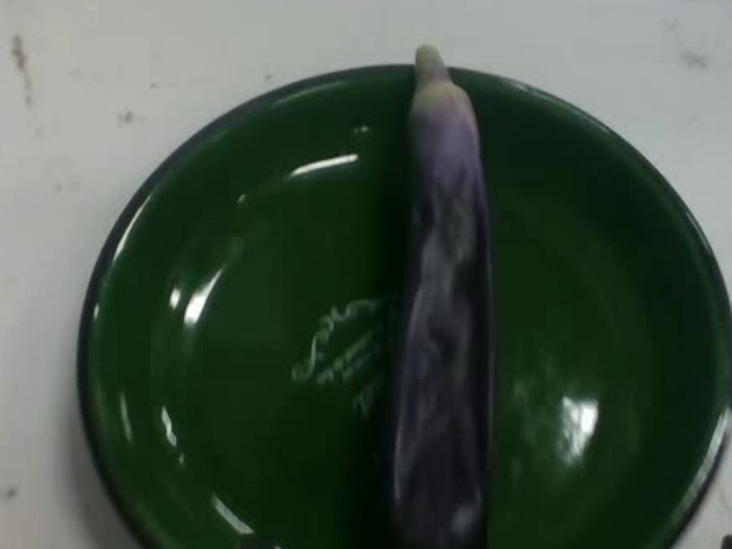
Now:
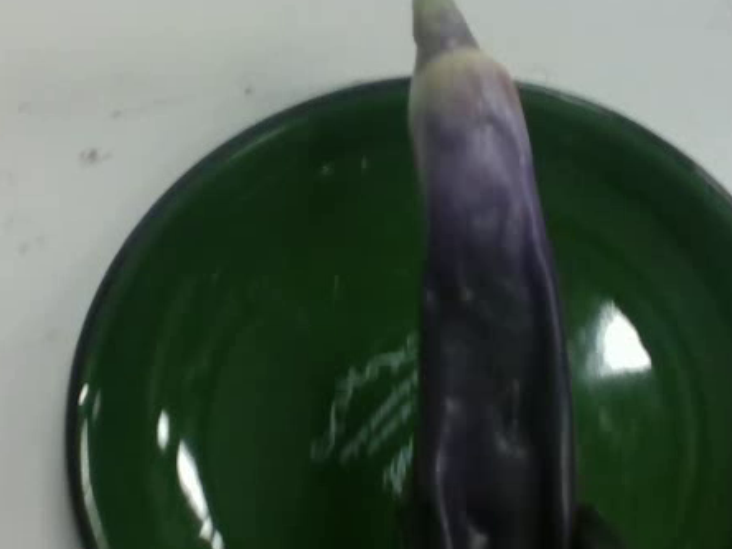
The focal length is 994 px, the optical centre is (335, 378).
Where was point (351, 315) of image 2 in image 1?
[339, 264]
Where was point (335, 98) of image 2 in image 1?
[342, 77]
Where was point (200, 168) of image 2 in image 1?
[221, 124]
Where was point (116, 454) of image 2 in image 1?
[122, 352]
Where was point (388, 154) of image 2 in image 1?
[383, 132]
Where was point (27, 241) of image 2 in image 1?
[62, 182]
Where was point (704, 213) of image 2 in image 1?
[646, 197]
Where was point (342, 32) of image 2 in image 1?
[353, 37]
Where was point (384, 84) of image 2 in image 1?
[385, 71]
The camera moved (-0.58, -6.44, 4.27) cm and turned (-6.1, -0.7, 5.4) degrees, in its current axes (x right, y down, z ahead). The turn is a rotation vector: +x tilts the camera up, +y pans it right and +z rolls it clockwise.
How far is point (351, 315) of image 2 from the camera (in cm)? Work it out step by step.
In image 1: (339, 264)
Lens distortion: small
With the camera's turn undone = (339, 264) rotated by (6.1, 0.7, -5.4) degrees = (335, 155)
Parallax in y = 155 - 315 = -160 px
Pixels from centre = 155 - 378 = -223 px
Depth = (focal length * move down - pixels from centre * move ahead) / parallax = (994 * (-6.44) - (-223) * 4.27) / (-160) = (-6401.36 - (-952.21)) / (-160) = -5449.15 / (-160) = 34.1 cm
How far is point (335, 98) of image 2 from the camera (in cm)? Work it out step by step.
In image 1: (342, 77)
Lens distortion: small
With the camera's turn undone = (342, 77) rotated by (6.1, 0.7, -5.4) degrees = (320, -43)
Parallax in y = -43 - 98 = -141 px
Pixels from centre = -43 - 378 = -421 px
Depth = (focal length * move down - pixels from centre * move ahead) / parallax = (994 * (-6.44) - (-421) * 4.27) / (-141) = (-6401.36 - (-1797.67)) / (-141) = -4603.69 / (-141) = 32.7 cm
